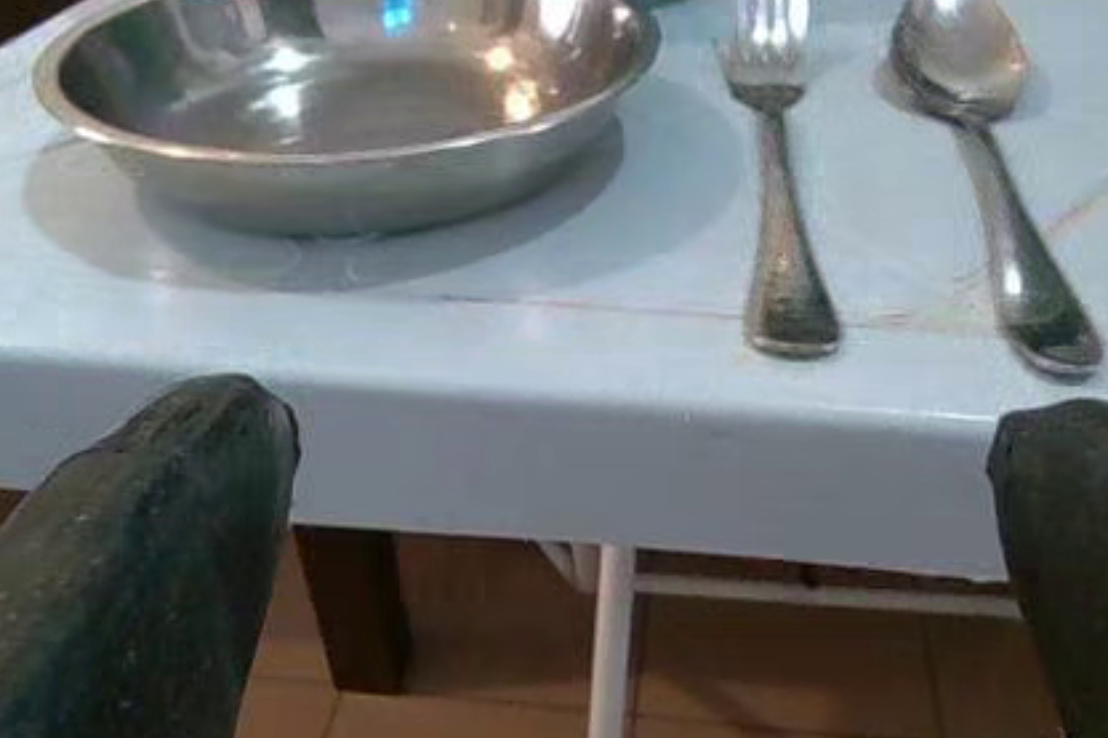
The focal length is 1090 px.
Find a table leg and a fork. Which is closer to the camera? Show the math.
Table leg: pixel (347, 563), depth ~ 91.5 cm
Fork: pixel (792, 315), depth ~ 22.4 cm
Compare the depths: 22.4 < 91.5
Closer: fork
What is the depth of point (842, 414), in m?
0.198
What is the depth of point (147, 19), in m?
0.305
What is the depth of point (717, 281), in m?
0.240
